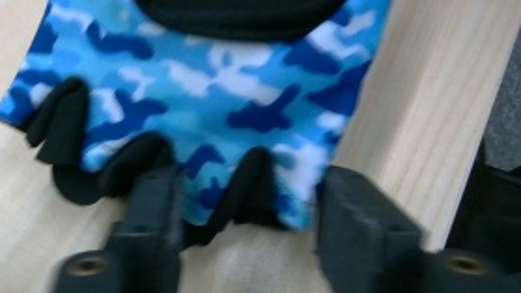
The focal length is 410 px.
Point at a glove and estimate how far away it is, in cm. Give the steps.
Location: (202, 51)
Edges: (48, 8), (351, 112)
Size in pixels = √((351 − 48)² + (112 − 8)²) = 320 px
True size ≈ 8.3 cm
Distance = focal length × true size ÷ size in pixels = 410 × 8.3 ÷ 320 = 10.6 cm
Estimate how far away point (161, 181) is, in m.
0.087
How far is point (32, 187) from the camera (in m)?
0.131
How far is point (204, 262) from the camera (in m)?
0.116
